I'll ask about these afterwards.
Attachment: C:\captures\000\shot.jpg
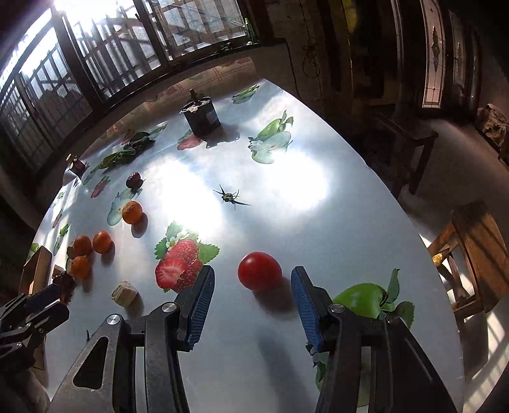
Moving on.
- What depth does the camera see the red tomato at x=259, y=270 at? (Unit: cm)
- 13.0 cm
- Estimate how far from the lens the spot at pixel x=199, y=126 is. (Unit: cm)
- 32.4 cm
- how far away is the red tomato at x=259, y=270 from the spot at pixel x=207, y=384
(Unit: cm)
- 10.3 cm
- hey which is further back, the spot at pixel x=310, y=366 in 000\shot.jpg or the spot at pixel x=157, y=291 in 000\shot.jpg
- the spot at pixel x=157, y=291 in 000\shot.jpg
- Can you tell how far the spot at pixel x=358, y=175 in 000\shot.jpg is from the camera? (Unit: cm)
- 14.0 cm
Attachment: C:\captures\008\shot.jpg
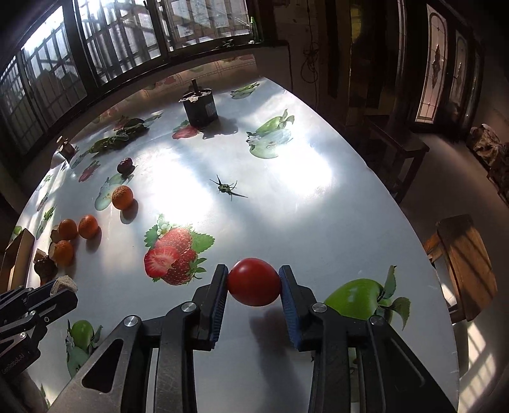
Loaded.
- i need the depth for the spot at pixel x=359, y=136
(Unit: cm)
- 99.6 cm
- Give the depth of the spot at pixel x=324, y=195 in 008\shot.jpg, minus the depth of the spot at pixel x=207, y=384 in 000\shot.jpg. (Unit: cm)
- 5.9 cm
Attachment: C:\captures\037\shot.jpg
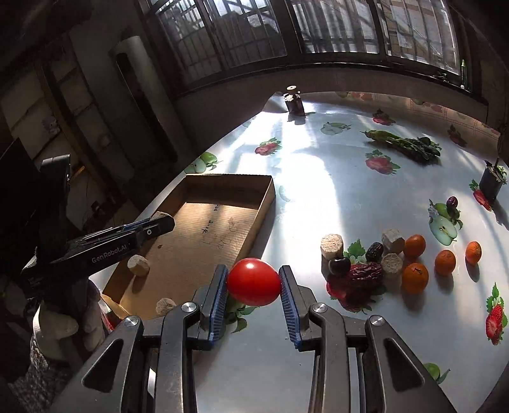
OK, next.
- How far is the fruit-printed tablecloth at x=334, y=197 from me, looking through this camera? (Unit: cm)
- 29.3 cm
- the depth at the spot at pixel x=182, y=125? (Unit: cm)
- 182.3 cm
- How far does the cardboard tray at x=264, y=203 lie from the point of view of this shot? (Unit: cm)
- 28.7 cm
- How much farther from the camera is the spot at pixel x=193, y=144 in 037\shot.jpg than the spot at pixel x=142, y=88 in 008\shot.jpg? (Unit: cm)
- 120.2 cm
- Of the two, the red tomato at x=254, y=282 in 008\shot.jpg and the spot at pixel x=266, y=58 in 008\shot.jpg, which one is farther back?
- the spot at pixel x=266, y=58 in 008\shot.jpg
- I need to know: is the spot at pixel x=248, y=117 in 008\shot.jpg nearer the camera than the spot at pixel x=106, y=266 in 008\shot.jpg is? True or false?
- false
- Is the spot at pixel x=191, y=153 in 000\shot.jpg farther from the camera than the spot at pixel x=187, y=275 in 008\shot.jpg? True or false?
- true
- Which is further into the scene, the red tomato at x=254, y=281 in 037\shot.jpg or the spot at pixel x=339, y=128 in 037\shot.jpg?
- the spot at pixel x=339, y=128 in 037\shot.jpg
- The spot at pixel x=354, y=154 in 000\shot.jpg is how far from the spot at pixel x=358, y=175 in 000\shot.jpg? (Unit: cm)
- 2.2 cm
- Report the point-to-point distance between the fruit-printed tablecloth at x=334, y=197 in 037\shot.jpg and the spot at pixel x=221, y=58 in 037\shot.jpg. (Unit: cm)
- 168.6 cm
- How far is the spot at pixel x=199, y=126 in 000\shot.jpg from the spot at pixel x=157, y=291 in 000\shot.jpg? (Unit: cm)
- 29.0 cm
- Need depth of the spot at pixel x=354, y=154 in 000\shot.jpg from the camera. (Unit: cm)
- 14.6 cm
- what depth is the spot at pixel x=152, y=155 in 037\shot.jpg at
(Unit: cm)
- 179.2 cm
